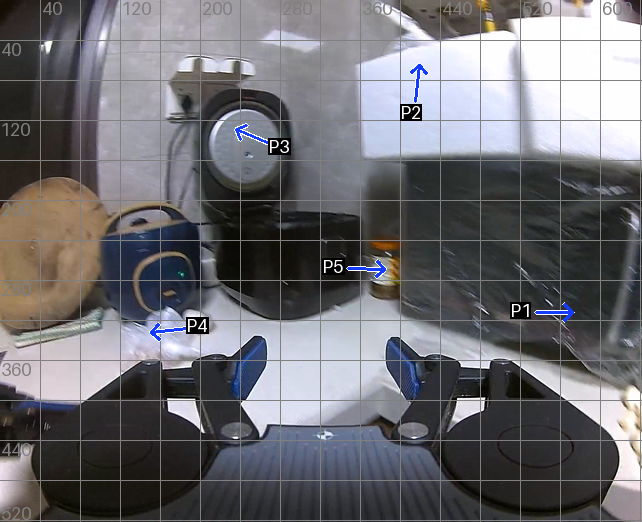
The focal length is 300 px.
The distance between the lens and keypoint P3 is twenty-five inches.
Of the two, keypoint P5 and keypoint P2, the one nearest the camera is keypoint P2.
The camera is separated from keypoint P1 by eleven inches.
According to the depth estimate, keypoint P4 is sixteen inches from the camera.
